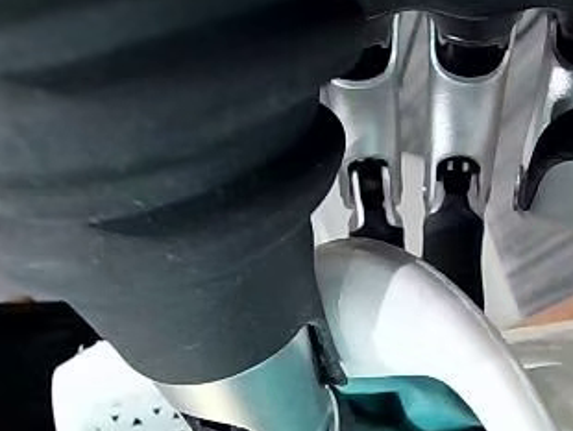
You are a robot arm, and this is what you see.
Prompt: Now find how far the surface at 178,307 is from the surface at 213,376. (Unit: centimeters)
Response: 1.4 centimetres.

Prompt: How far into the scene is the surface at 494,67, counting from the camera? (Unit: centimeters)
Response: 12.2 centimetres.

Prompt: What is the distance between the camera and the surface at 213,376? (Unit: centimeters)
Response: 7.3 centimetres.

Prompt: What is the distance between the camera and the surface at 551,387? (Unit: centimeters)
Response: 7.3 centimetres.

Prompt: Judge whether the surface at 215,287 lies more than 4 centimetres away from the camera. (yes/no)
Response: Yes.

Prompt: Range to the surface at 313,343? (Unit: centimeters)
Response: 8.1 centimetres.

Prompt: Where along the depth axis is the surface at 178,307, counting from the camera? (Unit: centimeters)
Response: 6.5 centimetres.

Prompt: In this picture, how far from the camera is the surface at 505,10? (Unit: centimeters)
Response: 7.3 centimetres.

